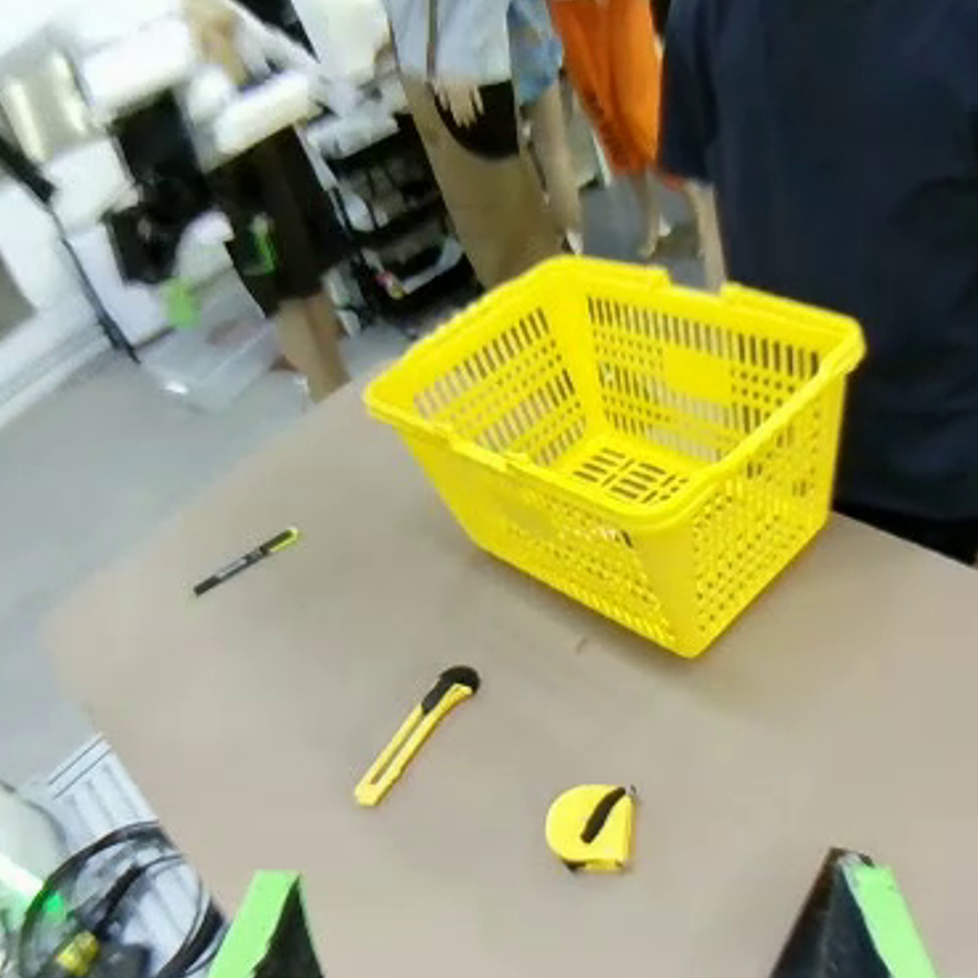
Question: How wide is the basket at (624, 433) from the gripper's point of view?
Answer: 37.5 centimeters

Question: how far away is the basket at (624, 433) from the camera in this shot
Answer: 95.9 centimeters

